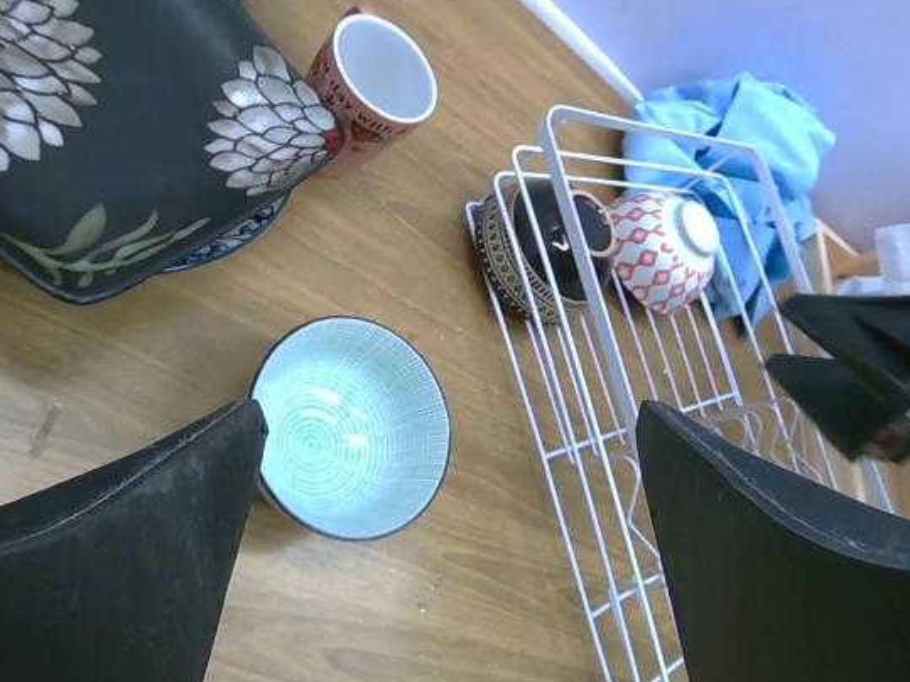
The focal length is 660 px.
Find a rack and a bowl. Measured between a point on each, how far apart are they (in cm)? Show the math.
Rack: pixel (703, 360), depth: about 65.5 cm
Bowl: pixel (355, 405), depth: about 37.6 cm
Gap in the image plane: about 29.4 cm
Depth gap = 65.5 - 37.6 = 27.9 cm
Total distance = sqrt(gap in the image plane^2 + depth gap^2) = sqrt(29.4^2 + 27.9^2) = 40.5 cm
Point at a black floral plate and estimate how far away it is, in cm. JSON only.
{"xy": [122, 119], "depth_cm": 30.4}
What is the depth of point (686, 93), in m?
0.70
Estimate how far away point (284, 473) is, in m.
0.34
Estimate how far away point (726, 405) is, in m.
0.66
